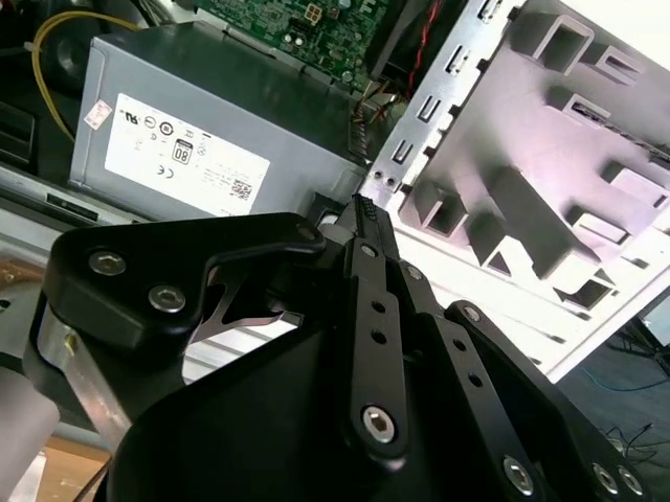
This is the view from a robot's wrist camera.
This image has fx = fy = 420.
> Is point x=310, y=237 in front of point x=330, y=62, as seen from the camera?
yes
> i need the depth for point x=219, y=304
0.100 meters
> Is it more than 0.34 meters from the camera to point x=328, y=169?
no
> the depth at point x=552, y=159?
0.356 meters
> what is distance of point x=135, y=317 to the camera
0.070 meters
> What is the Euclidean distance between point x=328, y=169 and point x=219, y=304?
0.126 meters
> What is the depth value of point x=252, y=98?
0.217 meters
